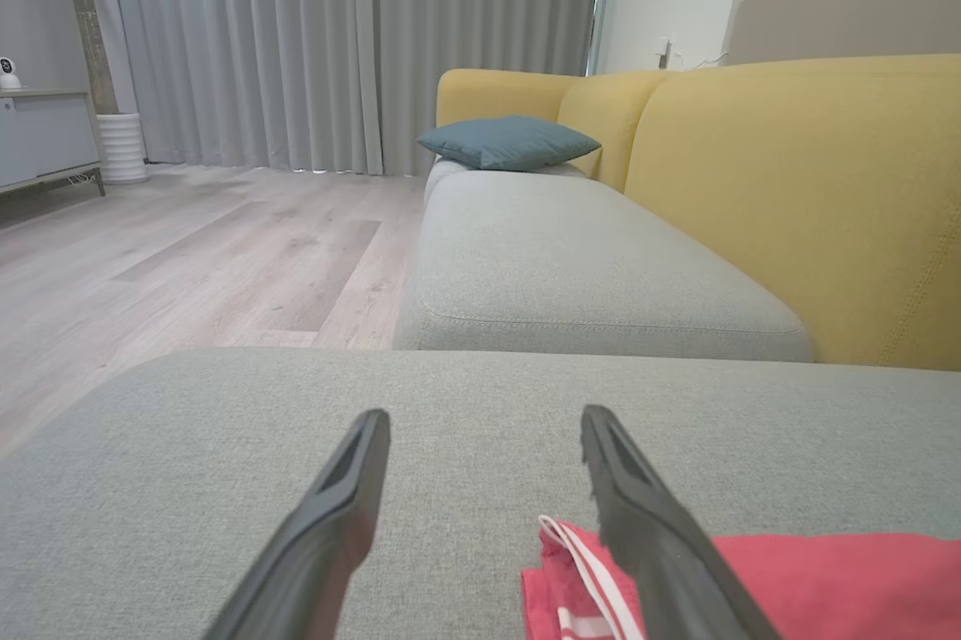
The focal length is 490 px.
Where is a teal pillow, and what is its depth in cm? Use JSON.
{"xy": [515, 143], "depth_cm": 156.5}
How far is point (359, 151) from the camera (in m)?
3.446
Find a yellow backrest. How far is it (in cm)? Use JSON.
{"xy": [896, 182], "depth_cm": 57.3}
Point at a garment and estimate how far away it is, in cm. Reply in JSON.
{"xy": [909, 629], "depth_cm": 17.5}
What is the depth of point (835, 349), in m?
0.658
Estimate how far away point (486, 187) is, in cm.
121.1
